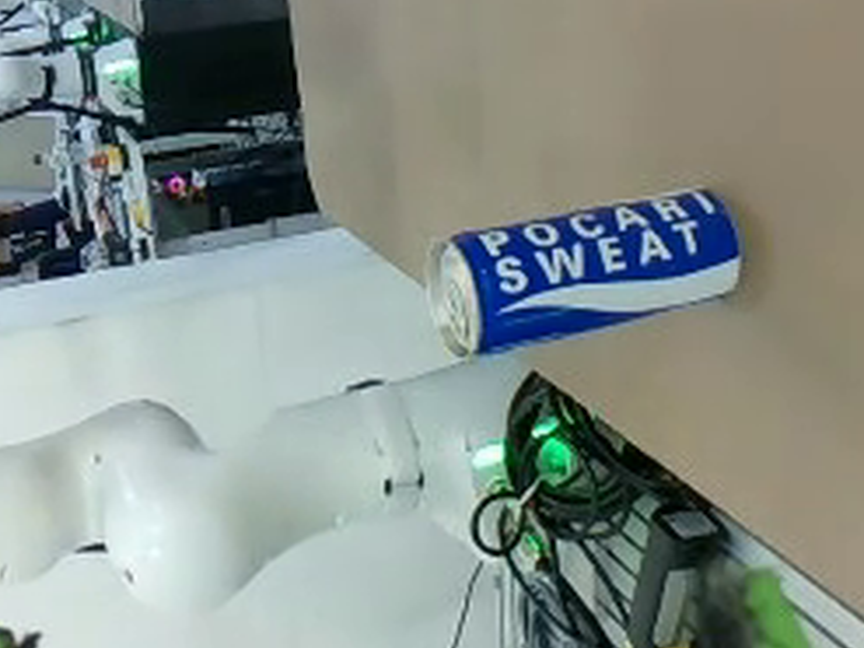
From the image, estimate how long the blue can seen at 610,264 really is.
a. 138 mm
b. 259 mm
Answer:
a.
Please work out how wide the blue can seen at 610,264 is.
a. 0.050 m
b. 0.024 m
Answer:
a.
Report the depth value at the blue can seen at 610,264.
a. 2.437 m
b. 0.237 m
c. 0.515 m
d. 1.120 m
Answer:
c.
